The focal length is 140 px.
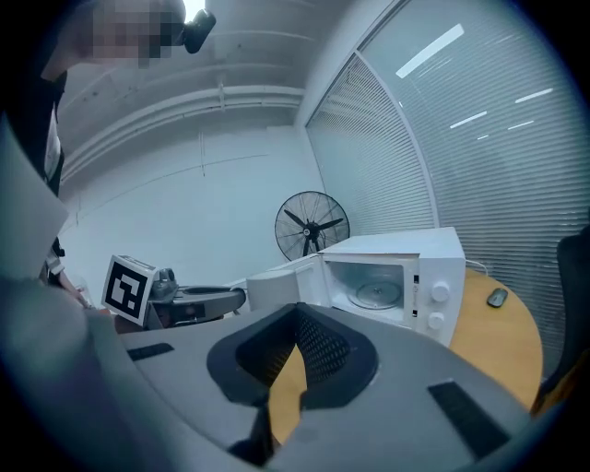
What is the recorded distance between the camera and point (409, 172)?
68.6 centimetres

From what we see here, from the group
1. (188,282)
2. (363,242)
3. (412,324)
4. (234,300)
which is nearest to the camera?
(234,300)

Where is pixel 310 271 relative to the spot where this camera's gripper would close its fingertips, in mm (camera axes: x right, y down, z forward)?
(60, 81, 392)

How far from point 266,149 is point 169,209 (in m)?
1.44

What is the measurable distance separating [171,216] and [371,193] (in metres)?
2.09

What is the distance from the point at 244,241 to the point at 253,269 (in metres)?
0.34

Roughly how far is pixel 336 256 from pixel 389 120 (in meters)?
0.99

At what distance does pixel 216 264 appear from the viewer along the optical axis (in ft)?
4.70

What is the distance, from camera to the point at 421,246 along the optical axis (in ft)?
0.90

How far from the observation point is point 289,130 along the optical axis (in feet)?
5.80

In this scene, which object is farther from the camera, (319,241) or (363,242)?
(319,241)

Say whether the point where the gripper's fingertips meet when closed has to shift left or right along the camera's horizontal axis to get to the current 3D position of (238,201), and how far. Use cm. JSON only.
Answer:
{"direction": "left", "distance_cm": 66.3}

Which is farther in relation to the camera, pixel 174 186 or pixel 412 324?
pixel 174 186

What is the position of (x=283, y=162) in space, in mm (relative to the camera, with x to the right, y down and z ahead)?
(-160, -954, 1713)

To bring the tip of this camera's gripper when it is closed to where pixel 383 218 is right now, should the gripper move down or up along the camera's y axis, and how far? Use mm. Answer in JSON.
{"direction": "up", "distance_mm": 185}

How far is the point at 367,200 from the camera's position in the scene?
1.08 m

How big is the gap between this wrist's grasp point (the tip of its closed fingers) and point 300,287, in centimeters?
40.6

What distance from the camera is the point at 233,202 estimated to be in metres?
1.52

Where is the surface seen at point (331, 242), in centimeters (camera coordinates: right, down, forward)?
(37.2, 8.3, 141.9)

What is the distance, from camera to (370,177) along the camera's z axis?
987 mm

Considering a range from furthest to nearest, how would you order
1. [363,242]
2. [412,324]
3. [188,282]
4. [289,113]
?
[289,113]
[188,282]
[363,242]
[412,324]

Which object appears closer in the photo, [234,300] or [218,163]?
[234,300]

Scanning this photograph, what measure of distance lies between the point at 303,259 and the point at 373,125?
1088mm

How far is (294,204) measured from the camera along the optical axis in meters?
1.38

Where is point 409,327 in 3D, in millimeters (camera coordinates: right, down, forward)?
(320, 261, 281)

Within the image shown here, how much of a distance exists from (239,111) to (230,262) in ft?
7.05

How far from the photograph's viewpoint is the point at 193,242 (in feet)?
4.50
